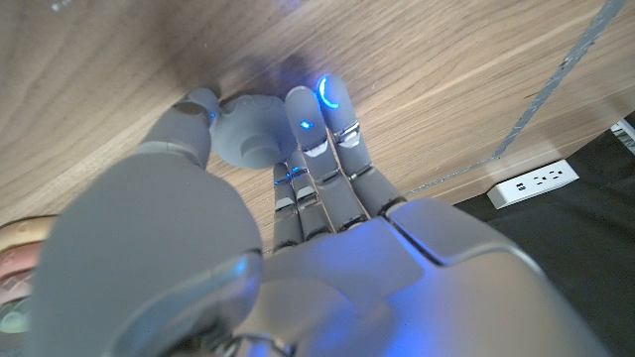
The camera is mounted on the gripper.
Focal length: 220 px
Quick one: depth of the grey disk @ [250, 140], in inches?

Around 5.4 in.

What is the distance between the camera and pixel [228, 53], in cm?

Around 11.3 cm.

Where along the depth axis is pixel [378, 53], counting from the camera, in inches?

About 5.3 in from the camera.

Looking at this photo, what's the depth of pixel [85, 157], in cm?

Pixel [85, 157] sits about 14.3 cm away.

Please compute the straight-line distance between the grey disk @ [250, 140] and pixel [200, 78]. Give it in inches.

It comes to 1.5 in.

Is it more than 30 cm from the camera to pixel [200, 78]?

No

